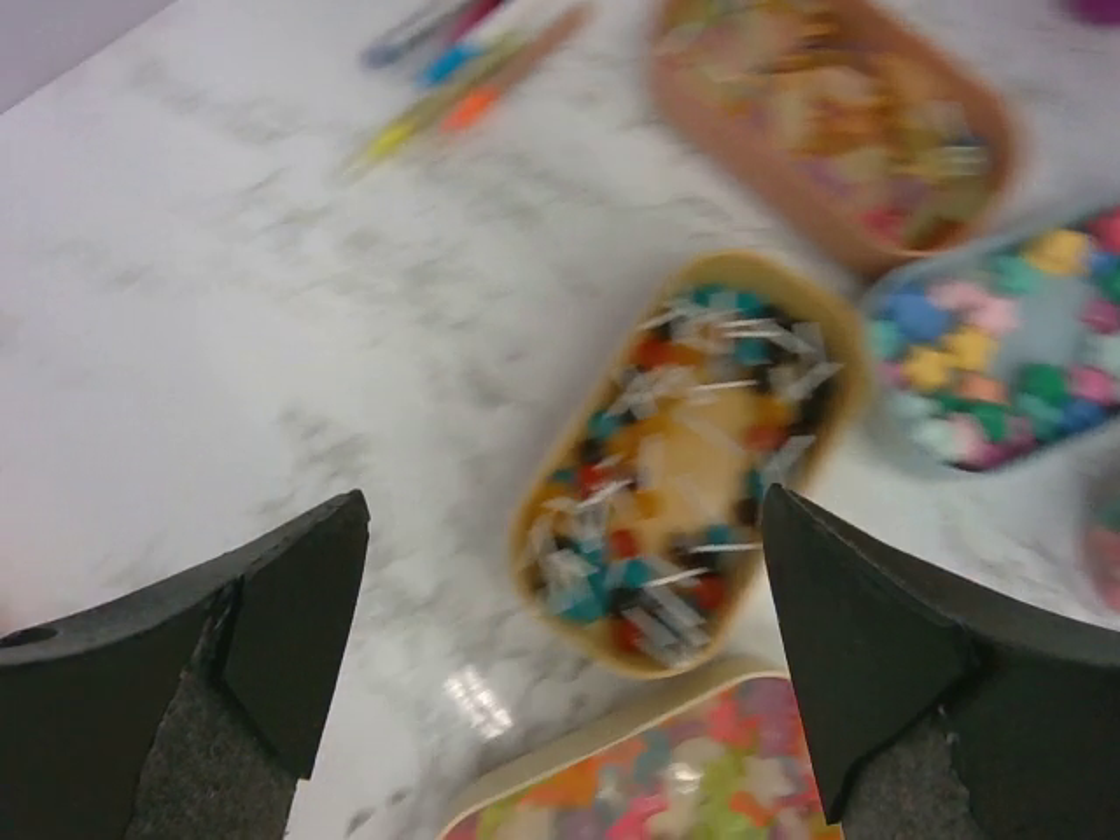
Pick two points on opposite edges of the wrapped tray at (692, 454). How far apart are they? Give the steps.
Actual size ~ 19.8 cm
Edge pixels: (580, 644), (790, 274)
Size in pixels = sqrt((790 - 580)**2 + (644 - 274)**2) = 425 px
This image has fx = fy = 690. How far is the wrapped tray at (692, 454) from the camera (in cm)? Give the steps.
Depth = focal length * actual size / size in pixels = 690 * 19.8 / 425 = 32.1 cm
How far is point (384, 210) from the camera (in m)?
0.352
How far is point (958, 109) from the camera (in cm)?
34.5
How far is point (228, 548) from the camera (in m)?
0.324
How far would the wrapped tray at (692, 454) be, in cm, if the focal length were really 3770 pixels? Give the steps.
Depth = focal length * actual size / size in pixels = 3770 * 19.8 / 425 = 175.6 cm
